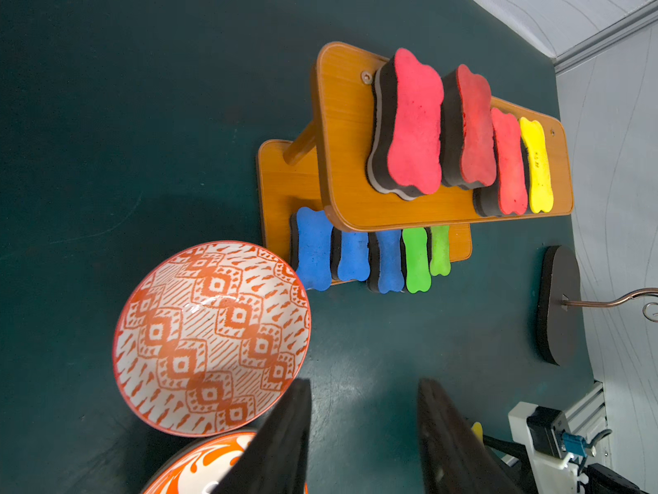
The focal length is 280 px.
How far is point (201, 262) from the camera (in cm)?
19.3
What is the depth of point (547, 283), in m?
0.51
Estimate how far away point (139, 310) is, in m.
0.17
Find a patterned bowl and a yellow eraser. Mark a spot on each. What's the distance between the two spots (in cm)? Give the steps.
Patterned bowl: at (211, 333), depth ~ 21.5 cm
Yellow eraser: at (540, 192), depth ~ 21.0 cm
Offset in the image plane ~ 27.3 cm
Depth offset = 21.5 - 21.0 = 0.5 cm
Straight-line distance = sqrt(offset in the image plane**2 + depth offset**2) = sqrt(27.3**2 + 0.5**2) = 27.3 cm
